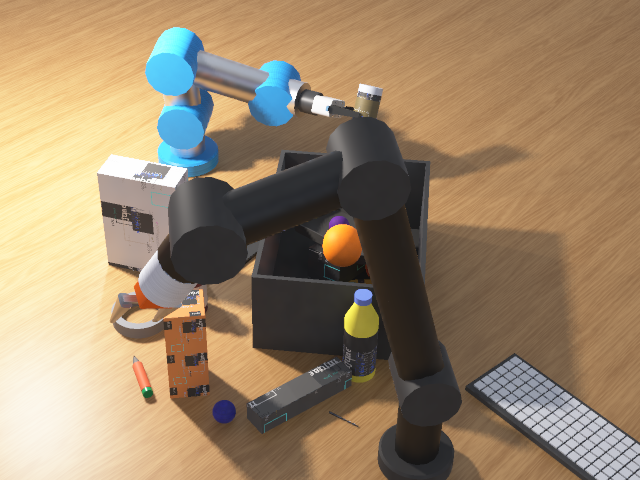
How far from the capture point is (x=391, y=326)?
5.183 feet

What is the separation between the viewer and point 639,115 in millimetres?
2679

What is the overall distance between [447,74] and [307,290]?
109.0 cm

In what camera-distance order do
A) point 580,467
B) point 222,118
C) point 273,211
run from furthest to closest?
1. point 222,118
2. point 580,467
3. point 273,211

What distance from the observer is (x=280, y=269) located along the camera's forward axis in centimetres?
218.7

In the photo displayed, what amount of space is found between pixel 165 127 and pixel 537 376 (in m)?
0.959

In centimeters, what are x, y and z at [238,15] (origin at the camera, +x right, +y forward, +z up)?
(-22.5, 304.1, 62.0)

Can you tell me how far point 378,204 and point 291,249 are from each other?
2.774ft

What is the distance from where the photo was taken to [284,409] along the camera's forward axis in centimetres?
185.5

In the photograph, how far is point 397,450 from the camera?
1775 mm

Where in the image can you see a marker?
(142, 378)

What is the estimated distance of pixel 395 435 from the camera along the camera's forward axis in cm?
181.2

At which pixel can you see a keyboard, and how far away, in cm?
(557, 421), 187.2 cm

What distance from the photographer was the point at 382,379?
196.0 centimetres

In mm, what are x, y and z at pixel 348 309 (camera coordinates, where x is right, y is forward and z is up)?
(50, 1933, -122)

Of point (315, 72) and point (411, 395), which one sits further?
point (315, 72)

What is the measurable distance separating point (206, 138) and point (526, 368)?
937mm

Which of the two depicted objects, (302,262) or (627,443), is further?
(302,262)

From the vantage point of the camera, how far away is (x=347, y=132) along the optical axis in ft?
4.668
